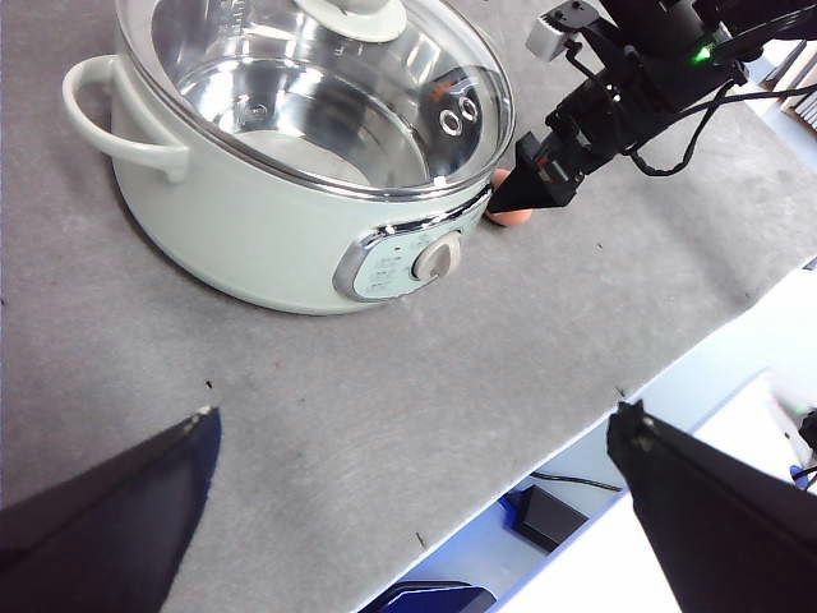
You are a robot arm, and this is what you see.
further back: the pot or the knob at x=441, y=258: pot
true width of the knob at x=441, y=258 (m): 0.033
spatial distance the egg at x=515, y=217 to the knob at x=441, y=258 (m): 0.188
